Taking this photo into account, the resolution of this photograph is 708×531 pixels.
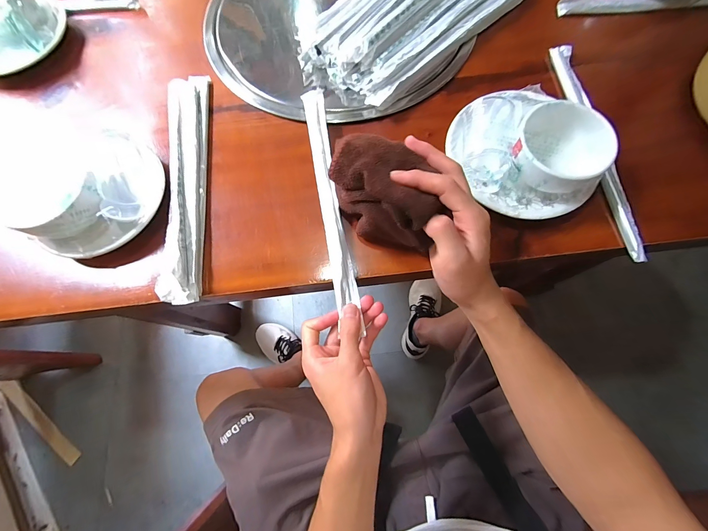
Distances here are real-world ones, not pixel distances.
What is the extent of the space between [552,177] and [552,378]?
0.19m

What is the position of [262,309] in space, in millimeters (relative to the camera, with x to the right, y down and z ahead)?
(-311, 147, 1052)

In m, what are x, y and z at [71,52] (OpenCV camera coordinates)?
(-0.412, -0.310, 0.449)

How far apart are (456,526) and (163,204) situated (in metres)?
0.54

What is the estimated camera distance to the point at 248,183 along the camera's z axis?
0.37m

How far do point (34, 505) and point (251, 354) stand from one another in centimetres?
69.2

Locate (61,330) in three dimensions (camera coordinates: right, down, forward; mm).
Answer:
(-972, 217, 1028)

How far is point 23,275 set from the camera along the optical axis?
348 mm

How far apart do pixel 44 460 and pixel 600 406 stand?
139.2cm

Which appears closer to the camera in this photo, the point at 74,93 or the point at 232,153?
the point at 232,153

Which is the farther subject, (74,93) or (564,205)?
(74,93)

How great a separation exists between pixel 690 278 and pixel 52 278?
5.144ft

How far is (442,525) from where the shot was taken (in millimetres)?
398

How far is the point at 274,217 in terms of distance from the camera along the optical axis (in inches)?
14.15

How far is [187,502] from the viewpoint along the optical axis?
879 millimetres

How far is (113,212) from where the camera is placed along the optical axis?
1.064 feet

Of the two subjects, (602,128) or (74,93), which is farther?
(74,93)

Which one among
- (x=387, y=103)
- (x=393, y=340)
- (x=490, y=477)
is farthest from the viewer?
(x=393, y=340)

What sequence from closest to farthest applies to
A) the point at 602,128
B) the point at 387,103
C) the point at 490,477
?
1. the point at 602,128
2. the point at 387,103
3. the point at 490,477

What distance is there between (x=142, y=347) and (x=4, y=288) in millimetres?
763

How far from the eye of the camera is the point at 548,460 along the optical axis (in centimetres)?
28.9

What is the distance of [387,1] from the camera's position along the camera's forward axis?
395 mm

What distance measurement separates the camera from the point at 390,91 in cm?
37.2
